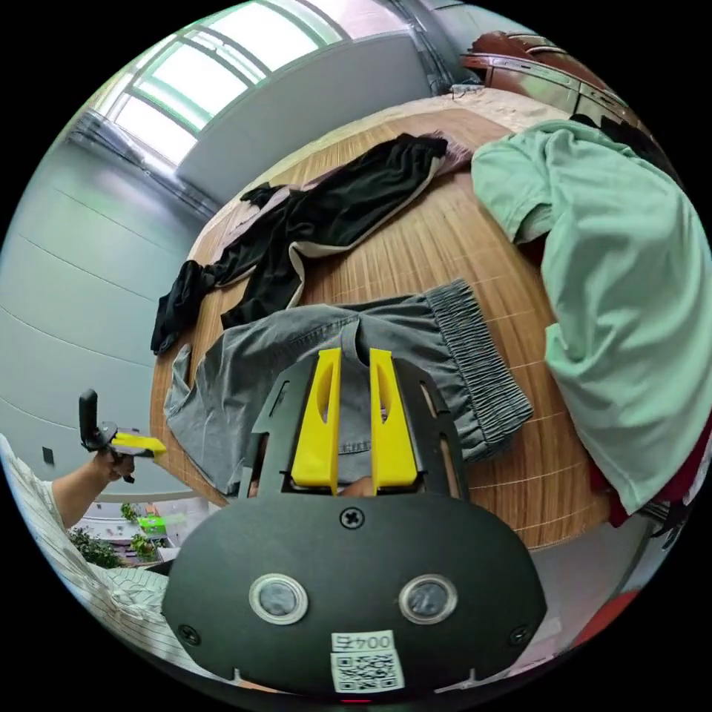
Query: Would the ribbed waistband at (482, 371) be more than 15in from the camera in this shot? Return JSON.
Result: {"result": false}
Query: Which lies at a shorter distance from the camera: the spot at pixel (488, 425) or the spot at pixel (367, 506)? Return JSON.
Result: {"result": "spot at pixel (367, 506)"}
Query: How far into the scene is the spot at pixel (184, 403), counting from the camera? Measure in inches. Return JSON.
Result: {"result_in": 23.1}
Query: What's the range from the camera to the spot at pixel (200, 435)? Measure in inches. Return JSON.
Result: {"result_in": 20.0}
